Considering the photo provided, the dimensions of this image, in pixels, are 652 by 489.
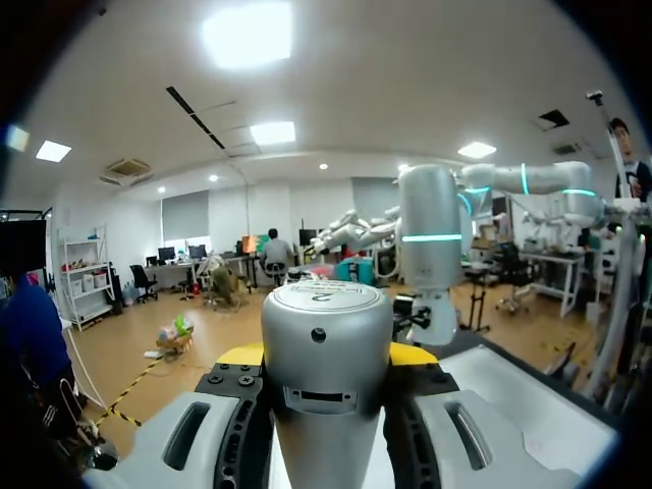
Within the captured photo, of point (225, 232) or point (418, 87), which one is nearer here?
point (418, 87)

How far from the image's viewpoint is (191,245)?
4.364 metres

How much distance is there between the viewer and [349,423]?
6.4 cm

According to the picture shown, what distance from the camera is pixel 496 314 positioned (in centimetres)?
210.9

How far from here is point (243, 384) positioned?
63 mm

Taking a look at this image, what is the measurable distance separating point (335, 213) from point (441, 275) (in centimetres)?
457.7

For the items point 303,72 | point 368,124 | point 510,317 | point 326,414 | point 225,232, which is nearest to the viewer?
point 326,414

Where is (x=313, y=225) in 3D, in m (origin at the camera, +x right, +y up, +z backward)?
(-0.398, 0.586, -4.722)

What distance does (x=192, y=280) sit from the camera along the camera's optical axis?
424.9 centimetres

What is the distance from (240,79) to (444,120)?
264.0 centimetres

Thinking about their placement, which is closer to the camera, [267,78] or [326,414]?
[326,414]

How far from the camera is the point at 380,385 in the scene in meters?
0.072

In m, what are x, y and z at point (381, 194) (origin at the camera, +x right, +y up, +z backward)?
(1.169, 1.358, -4.818)

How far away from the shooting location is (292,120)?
243.0cm

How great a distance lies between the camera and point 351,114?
2.384 meters

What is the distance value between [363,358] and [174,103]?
259.6cm

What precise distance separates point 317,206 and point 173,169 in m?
3.199

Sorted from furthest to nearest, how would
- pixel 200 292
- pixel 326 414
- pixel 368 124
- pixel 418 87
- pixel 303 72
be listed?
pixel 200 292 > pixel 368 124 > pixel 418 87 > pixel 303 72 > pixel 326 414

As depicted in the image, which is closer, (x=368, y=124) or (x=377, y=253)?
(x=368, y=124)

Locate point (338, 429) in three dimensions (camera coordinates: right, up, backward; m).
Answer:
(0.003, -0.069, -0.063)

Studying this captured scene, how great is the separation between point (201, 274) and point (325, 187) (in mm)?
3218

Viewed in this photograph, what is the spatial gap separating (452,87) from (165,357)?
4240 mm

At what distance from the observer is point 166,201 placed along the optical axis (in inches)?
165.86
